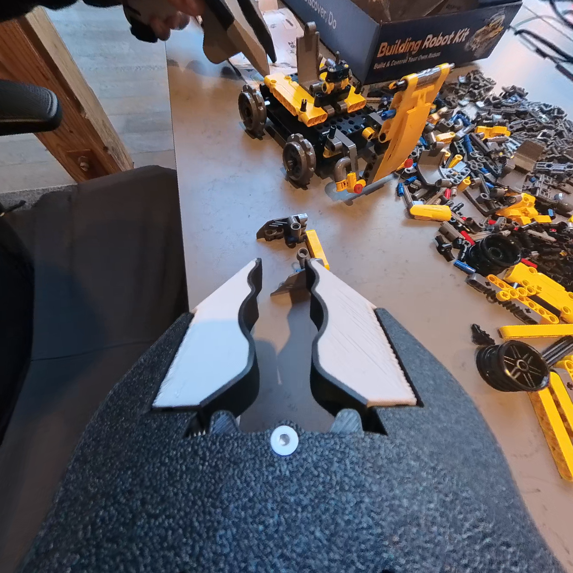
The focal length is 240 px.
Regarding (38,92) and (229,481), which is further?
(38,92)

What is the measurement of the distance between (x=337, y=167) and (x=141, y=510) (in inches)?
8.71

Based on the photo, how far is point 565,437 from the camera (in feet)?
0.477

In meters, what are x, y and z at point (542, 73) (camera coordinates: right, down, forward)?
(0.393, -0.327, 0.369)

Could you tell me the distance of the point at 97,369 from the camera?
0.219 meters

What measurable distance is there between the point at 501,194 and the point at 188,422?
302 mm

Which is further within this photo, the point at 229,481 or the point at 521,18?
the point at 521,18

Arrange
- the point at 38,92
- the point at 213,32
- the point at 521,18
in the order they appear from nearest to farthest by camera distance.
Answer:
the point at 213,32
the point at 38,92
the point at 521,18

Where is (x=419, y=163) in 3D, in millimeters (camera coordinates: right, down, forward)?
(132, -122, 239)

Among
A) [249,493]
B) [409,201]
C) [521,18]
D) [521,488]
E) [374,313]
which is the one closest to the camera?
[249,493]

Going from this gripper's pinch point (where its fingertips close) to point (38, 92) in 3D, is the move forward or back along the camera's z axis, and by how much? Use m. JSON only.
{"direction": "forward", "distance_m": 0.139}

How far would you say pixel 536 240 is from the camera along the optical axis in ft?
0.703

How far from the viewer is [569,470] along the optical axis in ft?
0.455

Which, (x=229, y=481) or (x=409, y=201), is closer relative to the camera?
(x=229, y=481)

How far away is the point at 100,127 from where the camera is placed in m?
0.873

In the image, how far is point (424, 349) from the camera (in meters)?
0.079

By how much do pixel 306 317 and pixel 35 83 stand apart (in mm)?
1080

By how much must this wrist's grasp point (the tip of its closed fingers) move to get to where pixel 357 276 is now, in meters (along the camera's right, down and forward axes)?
(0.057, 0.006, 0.039)

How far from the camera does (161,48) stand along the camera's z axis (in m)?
1.616

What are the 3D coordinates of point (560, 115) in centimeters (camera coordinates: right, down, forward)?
(34.3, -21.4, 30.1)

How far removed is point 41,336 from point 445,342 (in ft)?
1.121

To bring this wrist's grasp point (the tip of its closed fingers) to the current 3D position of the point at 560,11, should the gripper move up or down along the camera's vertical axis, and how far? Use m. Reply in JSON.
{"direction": "up", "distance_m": 0.526}

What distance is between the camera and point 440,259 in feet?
0.674

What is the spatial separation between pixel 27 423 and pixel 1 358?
5.6 centimetres

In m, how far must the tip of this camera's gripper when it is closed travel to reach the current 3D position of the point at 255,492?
0.121

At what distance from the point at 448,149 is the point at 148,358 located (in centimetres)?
34.6

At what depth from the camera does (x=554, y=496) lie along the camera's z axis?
0.139 metres
